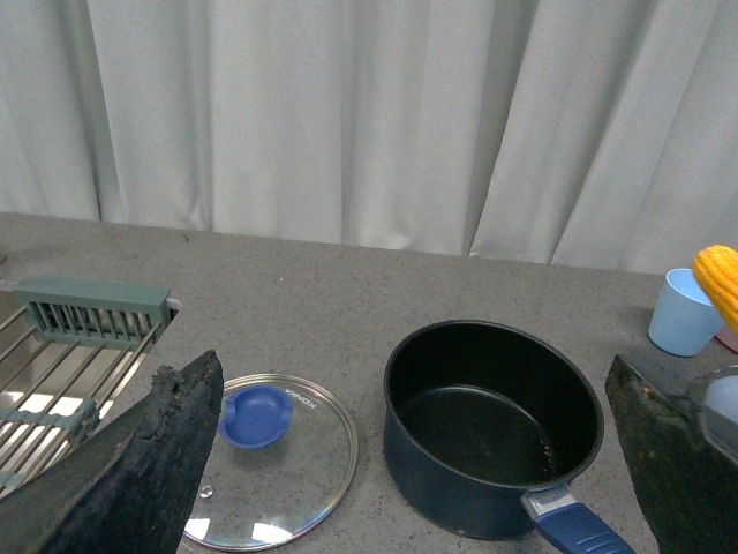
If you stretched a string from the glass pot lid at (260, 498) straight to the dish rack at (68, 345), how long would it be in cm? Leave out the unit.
40.2

